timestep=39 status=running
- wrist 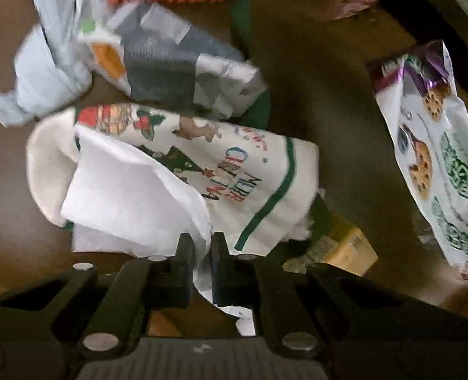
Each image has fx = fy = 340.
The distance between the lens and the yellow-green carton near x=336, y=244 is 0.26 m.
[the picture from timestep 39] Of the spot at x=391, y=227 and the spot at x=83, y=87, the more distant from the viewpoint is the spot at x=391, y=227.
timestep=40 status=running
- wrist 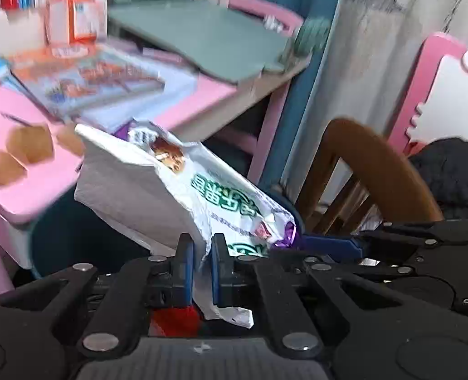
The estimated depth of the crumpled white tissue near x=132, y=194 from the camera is 0.14 m.
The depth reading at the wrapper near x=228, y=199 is 0.25 m.
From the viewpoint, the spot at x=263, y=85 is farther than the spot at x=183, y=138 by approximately 0.24 m.
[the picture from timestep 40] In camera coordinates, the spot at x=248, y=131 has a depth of 1.42 m.
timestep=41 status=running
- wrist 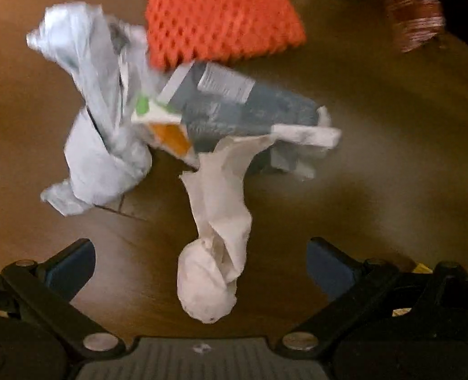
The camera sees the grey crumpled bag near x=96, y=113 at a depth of 0.19 m.
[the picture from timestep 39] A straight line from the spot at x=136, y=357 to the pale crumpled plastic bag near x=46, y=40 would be 0.20 m long.
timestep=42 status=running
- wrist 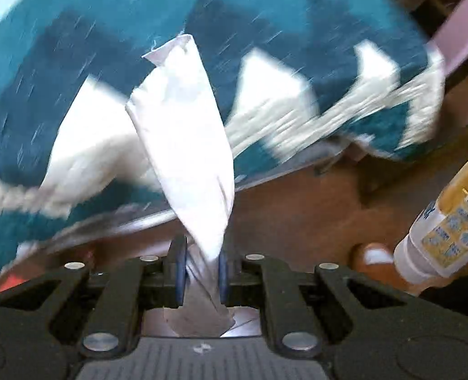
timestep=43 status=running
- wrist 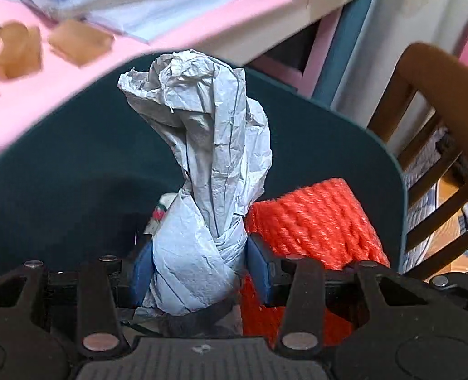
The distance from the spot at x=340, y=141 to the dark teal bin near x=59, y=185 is 0.21 m.
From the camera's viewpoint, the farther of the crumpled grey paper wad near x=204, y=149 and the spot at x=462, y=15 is the spot at x=462, y=15.
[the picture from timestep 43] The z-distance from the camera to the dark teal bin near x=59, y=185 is 0.21 m.
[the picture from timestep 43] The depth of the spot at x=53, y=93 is 0.19 m.
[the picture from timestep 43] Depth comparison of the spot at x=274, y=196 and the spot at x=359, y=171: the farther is the spot at x=274, y=196.
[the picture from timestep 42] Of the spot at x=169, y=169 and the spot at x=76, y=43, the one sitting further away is the spot at x=76, y=43.
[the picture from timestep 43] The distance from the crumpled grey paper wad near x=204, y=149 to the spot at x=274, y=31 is 0.40 m.
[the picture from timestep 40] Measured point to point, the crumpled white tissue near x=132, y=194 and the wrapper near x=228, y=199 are 0.12 m apart.
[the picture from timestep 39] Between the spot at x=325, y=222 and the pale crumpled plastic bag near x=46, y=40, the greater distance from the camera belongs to the spot at x=325, y=222.
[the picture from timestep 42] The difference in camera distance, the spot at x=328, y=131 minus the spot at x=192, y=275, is 0.29 m.
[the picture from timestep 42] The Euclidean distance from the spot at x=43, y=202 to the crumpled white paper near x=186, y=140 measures 0.21 m.
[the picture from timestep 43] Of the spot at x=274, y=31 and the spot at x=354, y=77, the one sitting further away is the spot at x=354, y=77.
